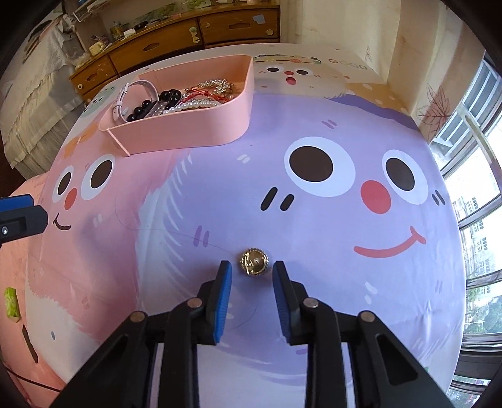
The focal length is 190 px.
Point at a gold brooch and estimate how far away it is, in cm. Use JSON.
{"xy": [253, 261], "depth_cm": 13.0}
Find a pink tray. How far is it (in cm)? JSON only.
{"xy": [218, 125], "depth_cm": 15.3}
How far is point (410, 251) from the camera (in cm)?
12.4
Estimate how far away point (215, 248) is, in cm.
14.1
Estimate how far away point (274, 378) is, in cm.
10.1
